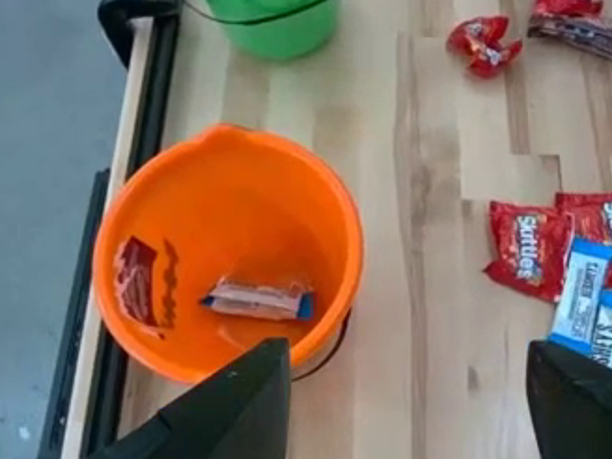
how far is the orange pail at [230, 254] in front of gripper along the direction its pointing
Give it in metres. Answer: 0.37 m
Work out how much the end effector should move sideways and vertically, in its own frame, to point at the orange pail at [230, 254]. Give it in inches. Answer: 4 in to the left; 4 in down
